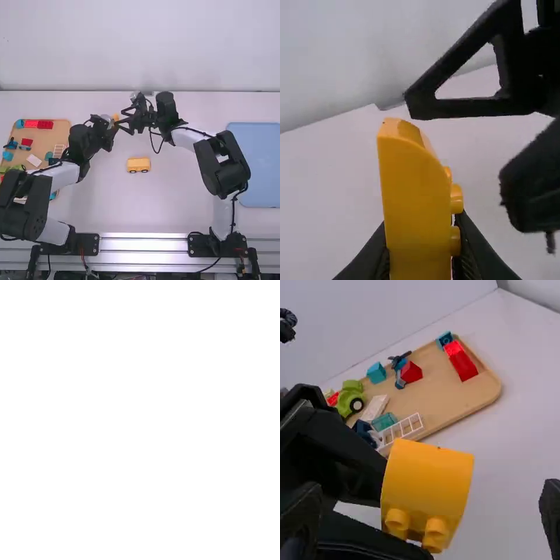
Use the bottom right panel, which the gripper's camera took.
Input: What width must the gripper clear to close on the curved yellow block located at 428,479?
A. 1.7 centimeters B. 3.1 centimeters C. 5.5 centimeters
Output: B.
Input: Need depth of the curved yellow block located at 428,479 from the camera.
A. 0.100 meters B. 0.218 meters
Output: A.
